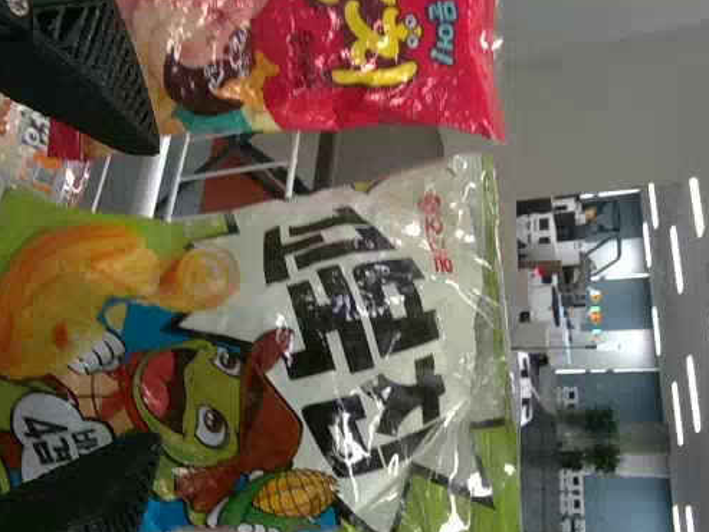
How far into the scene is the Gkobukchip at (364, 309), counting from the camera? (in cm)
Answer: 20 cm
Is the point at (453, 39) more than 20 cm from where the picture was taken? Yes or no?
Answer: yes
Is distance camera to the point at (458, 222) smaller than 50 cm? Yes or no?
Answer: yes
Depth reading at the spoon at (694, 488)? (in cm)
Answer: No spoon in view, so I can't say.
